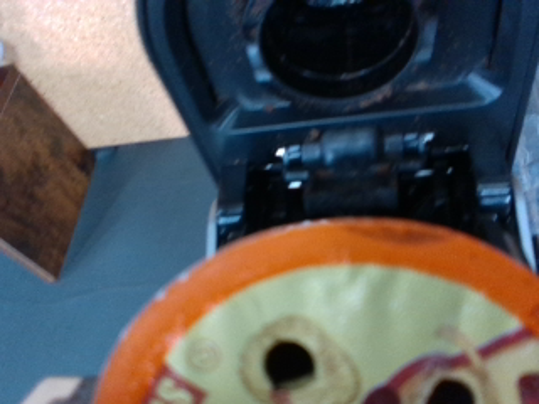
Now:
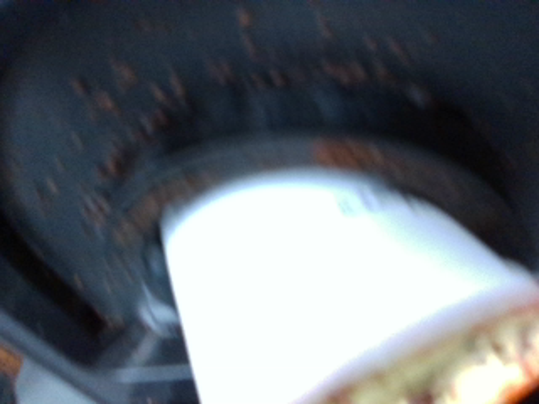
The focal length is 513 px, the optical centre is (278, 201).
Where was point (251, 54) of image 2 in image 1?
out of view
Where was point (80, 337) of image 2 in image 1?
[206, 103]
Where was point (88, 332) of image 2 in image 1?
[210, 101]
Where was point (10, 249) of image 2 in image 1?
[187, 38]
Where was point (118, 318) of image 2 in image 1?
[224, 97]
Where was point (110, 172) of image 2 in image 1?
out of view
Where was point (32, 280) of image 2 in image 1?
[192, 59]
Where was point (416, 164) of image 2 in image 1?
out of view
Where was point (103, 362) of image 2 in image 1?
[215, 122]
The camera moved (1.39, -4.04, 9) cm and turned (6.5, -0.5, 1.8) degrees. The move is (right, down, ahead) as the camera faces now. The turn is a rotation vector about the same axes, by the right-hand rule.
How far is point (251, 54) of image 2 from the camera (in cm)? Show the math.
Match in image 1: out of view, so can't triangulate
Estimated depth ≈ 5.5 cm
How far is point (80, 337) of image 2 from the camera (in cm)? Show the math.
Match in image 1: (206, 103)
Lens distortion: small
With the camera's turn undone = (206, 103) rotated by (-6.5, 0.5, -1.8) degrees = (210, 165)
Parallax in y = 165 − 337 = -172 px
Pixels from centre = 165 − 201 = -36 px
Depth = (focal length × move down − pixels from centre × move ahead) / parallax = (513 × (-4.04) − (-36) × 9) / (-172) = (-2072.52 − (-324)) / (-172) = -1748.52 / (-172) = 10.2 cm
